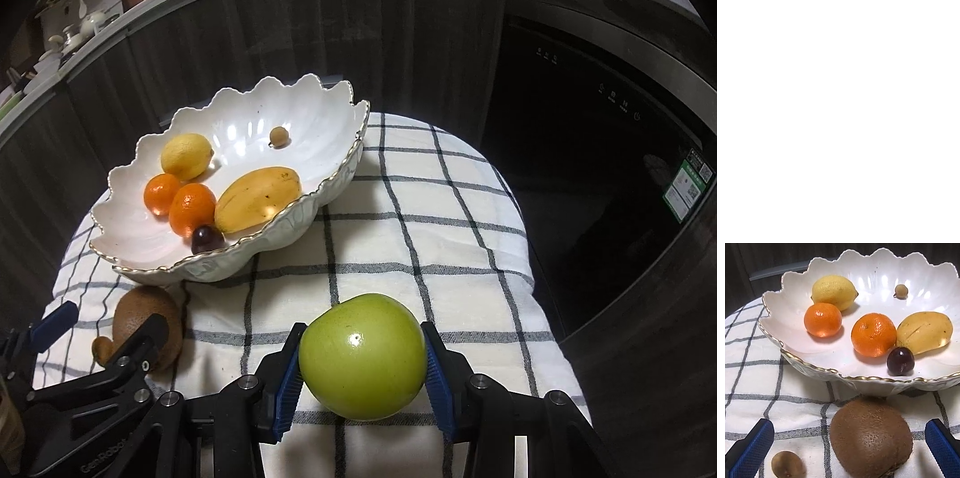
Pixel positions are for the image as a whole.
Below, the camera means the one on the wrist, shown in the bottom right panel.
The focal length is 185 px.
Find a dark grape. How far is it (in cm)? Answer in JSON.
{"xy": [900, 361], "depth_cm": 16.8}
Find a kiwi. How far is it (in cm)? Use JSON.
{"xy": [871, 439], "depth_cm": 10.7}
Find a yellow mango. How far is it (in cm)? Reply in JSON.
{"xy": [925, 332], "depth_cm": 17.9}
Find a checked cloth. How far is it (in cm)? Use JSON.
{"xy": [737, 386], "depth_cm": 19.7}
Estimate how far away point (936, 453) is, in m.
0.09
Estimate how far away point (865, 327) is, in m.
0.18
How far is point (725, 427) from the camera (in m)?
0.16
